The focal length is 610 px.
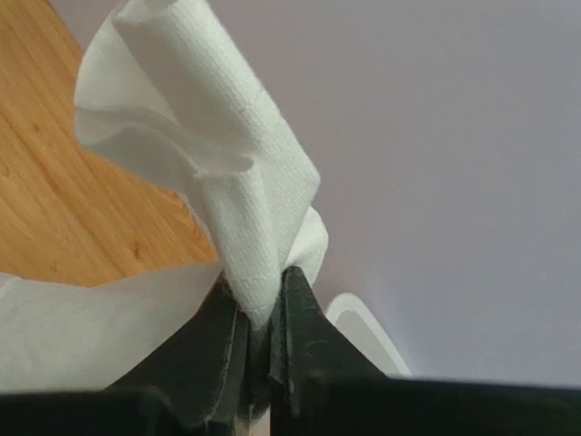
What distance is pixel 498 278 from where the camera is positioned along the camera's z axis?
56.9 cm

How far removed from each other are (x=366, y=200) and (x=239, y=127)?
47.0 cm

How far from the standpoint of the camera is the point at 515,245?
0.540 m

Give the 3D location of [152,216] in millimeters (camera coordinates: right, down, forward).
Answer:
(-142, -2, 620)

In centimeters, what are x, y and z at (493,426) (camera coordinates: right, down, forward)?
(1.1, 1.1, 3.3)

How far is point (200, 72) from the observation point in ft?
0.326

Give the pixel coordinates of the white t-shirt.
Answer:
(207,170)

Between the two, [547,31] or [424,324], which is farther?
[424,324]

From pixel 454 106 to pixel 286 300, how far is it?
402mm

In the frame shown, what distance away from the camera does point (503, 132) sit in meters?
0.480

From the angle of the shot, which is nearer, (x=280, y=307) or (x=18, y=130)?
(x=280, y=307)

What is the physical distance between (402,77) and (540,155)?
12.3 centimetres

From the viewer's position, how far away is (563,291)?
552 millimetres

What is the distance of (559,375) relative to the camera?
615 mm

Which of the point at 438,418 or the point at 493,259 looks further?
the point at 493,259

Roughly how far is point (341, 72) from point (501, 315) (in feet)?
0.921

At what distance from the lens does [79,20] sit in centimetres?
56.2

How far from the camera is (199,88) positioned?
0.102 meters
